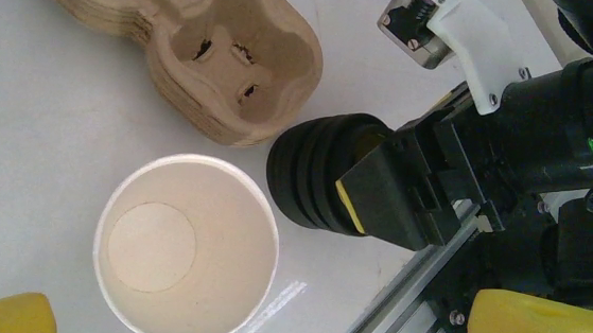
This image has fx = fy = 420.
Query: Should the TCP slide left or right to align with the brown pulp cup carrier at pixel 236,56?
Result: left
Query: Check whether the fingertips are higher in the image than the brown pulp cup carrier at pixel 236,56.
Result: no
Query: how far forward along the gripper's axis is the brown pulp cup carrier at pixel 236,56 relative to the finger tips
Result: 24.2 cm
